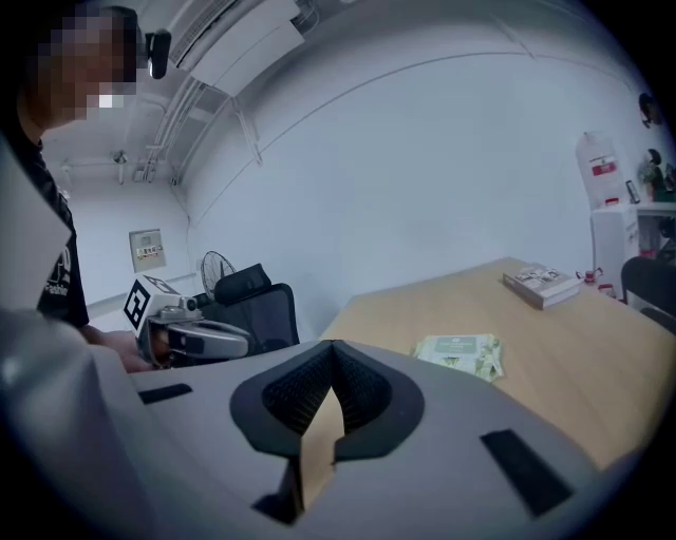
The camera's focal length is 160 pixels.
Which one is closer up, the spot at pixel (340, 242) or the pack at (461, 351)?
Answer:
pack at (461, 351)
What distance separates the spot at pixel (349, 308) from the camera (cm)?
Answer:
87.8
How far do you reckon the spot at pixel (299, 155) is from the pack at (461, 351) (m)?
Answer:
1.363
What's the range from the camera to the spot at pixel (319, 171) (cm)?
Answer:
100.0
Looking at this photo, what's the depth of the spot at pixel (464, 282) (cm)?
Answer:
62.6
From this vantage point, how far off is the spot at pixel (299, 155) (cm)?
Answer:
103.3
